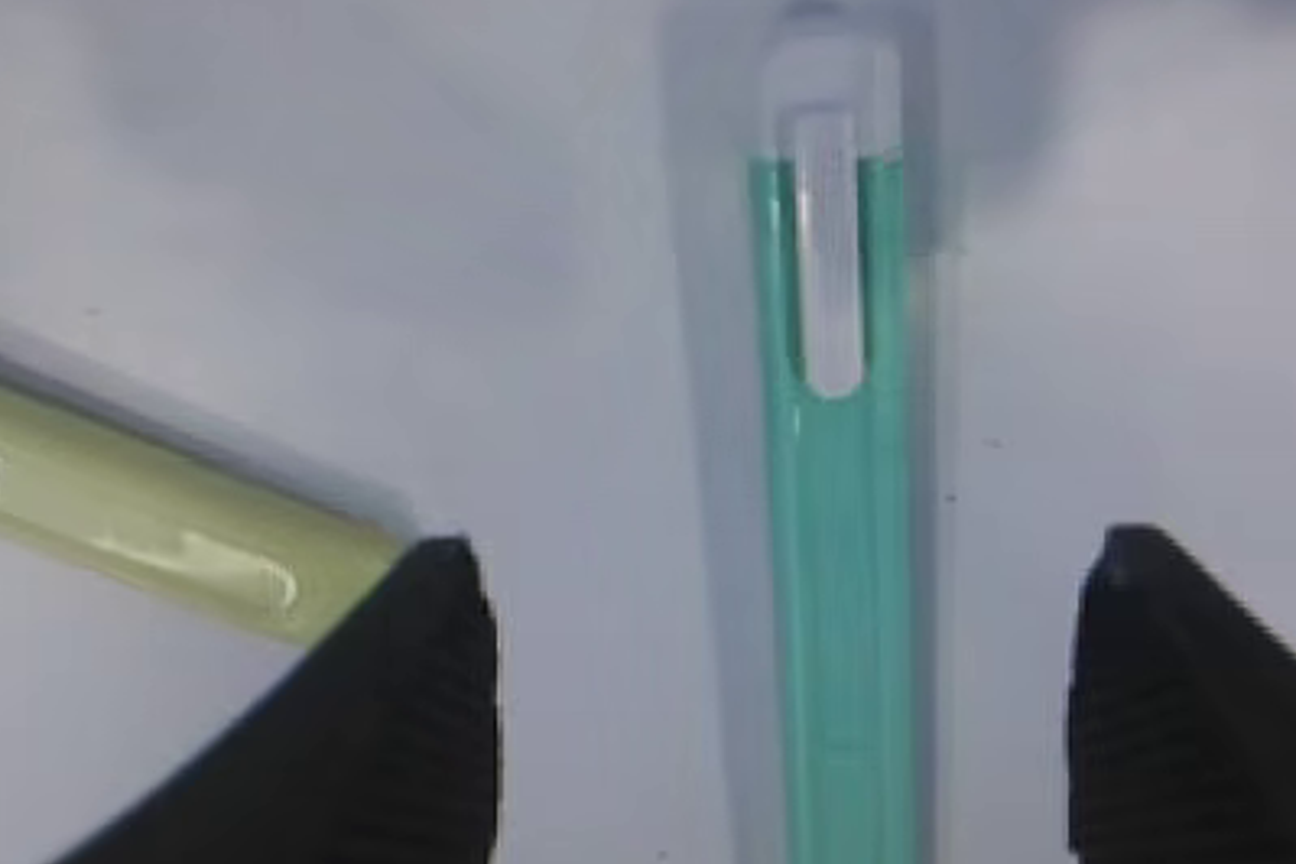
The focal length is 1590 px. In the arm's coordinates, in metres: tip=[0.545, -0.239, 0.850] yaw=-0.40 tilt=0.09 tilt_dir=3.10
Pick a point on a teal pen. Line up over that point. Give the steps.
Teal pen: at (826, 173)
Where the gripper would land: (798, 313)
Gap right in the picture ≈ 0.003 m
Gap up in the picture ≈ 0.014 m
Picture right, in the arm's axes = (cos(yaw), sin(yaw)) = (cos(-0.40), sin(-0.40)) = (0.921, -0.389)
Picture up, in the arm's axes = (-sin(yaw), cos(yaw)) = (0.389, 0.921)
Move = gap right × picture right + gap up × picture up = 0.003 × (0.921, -0.389) + 0.014 × (0.389, 0.921) = (0.008, 0.012) m
Target = tip + move = (0.545, -0.239) + (0.008, 0.012) = (0.553, -0.227) m
Length of the move = √(0.008² + 0.012²) = 0.014 m
Lined up to begin with (within 0.02 m)? 0.014 < 0.02, so yes
